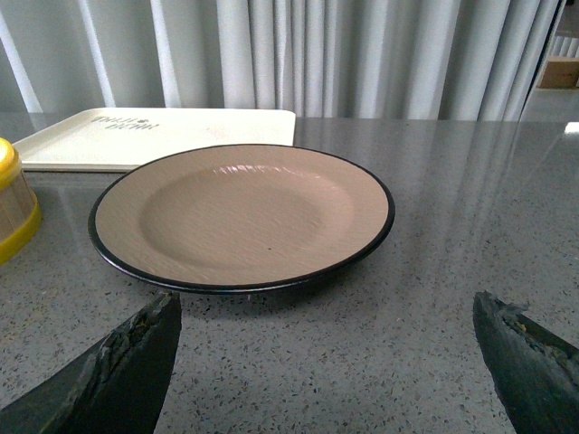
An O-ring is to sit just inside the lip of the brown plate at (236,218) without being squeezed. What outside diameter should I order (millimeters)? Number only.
206

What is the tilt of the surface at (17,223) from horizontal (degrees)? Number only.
87

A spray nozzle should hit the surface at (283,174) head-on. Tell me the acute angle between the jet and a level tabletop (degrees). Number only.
53

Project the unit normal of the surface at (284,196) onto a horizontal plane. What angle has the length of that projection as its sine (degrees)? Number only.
12

